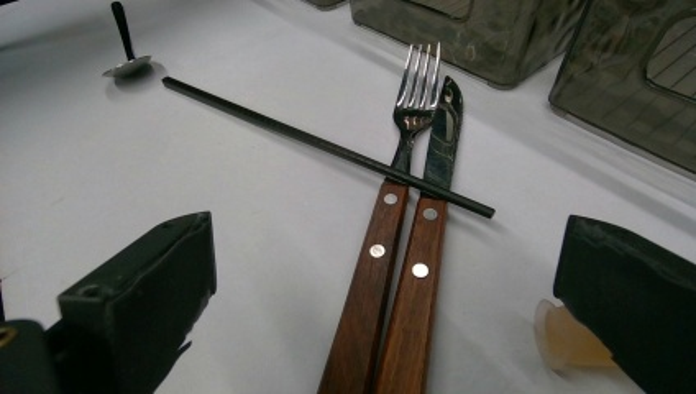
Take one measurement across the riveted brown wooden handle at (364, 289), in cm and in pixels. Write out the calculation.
Real size ≈ 1.4 cm
Edges: (350, 286), (388, 296)
Size in the image = √((388 - 350)² + (296 - 286)²) = 39 px
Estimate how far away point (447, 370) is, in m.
0.119
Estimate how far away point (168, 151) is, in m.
0.209
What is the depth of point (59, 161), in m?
0.215
